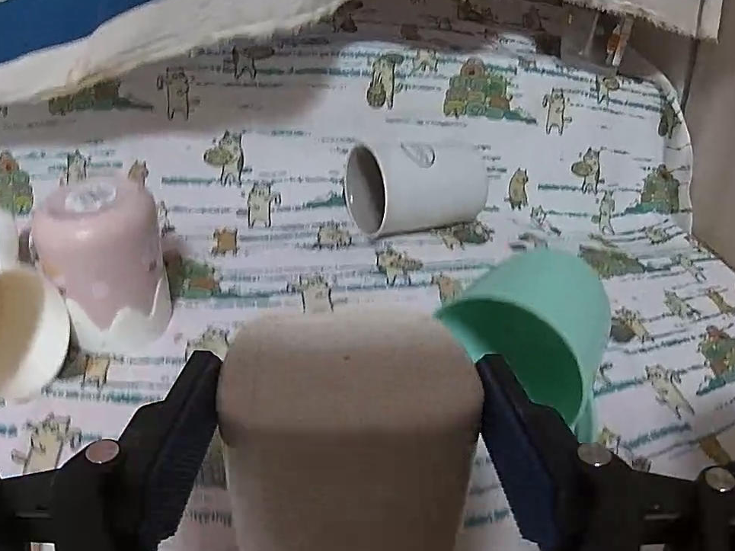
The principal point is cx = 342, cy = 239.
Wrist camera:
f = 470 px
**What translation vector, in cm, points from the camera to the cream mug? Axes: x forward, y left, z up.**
[23.7, 21.7, -6.0]

